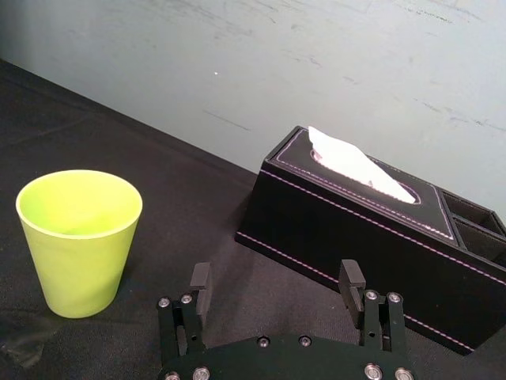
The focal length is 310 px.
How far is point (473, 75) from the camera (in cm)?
51.4
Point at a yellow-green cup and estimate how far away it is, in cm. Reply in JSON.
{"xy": [77, 214], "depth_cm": 20.7}
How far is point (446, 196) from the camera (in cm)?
34.0
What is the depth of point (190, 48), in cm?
66.0
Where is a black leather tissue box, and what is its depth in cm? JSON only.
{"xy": [435, 249], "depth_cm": 24.5}
